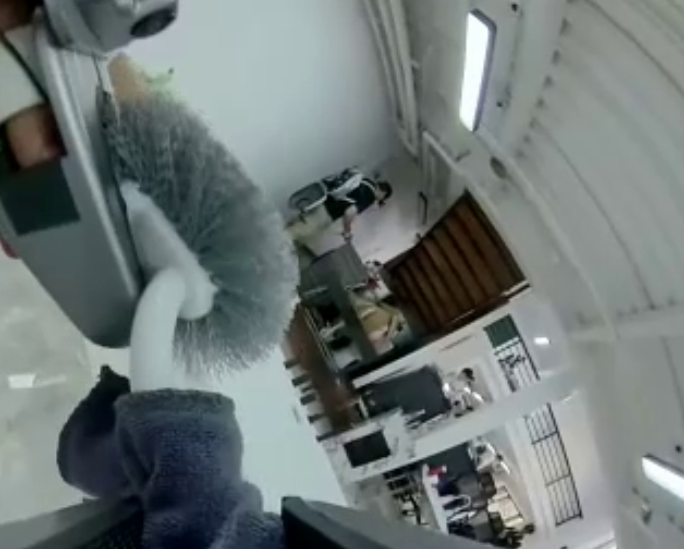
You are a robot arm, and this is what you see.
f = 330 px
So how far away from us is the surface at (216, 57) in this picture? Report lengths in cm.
Somewhere near 244.9 cm.
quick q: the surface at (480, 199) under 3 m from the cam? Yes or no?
No
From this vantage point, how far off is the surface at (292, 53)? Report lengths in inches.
Maybe 111.8 in.
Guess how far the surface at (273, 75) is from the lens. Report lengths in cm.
292.7 cm, roughly.
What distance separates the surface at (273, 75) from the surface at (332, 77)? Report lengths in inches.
Approximately 25.9 in.
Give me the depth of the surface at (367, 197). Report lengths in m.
It's 3.876 m away.
